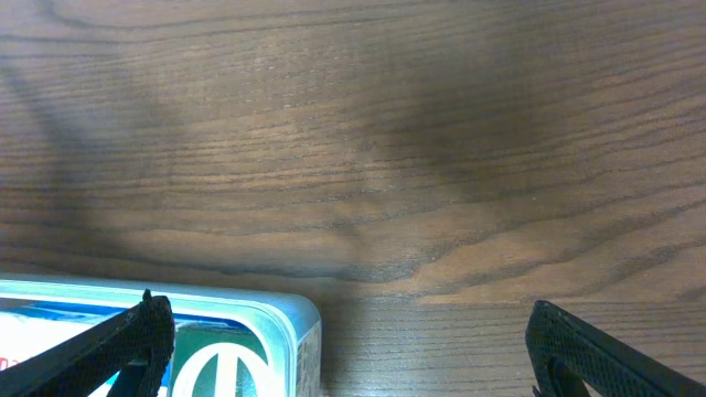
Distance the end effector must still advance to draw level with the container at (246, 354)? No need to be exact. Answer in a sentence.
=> Moving straight along its axis, the tool tip reaches the level of the container at (246, 354) after 5 centimeters.
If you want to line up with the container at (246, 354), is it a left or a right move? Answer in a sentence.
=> The container at (246, 354) is positioned to the gripper's left.
